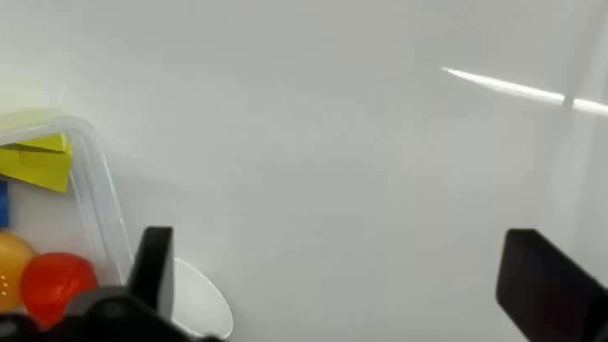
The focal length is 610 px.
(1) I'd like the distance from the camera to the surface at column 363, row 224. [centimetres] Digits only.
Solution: 54.6
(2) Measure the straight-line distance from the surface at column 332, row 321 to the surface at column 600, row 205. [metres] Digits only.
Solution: 0.273
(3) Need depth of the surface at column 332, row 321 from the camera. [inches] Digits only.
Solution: 22.9
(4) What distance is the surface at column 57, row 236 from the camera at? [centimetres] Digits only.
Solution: 45.5
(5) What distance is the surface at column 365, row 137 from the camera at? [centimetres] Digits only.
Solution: 50.9
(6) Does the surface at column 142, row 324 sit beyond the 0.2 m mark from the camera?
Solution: nope
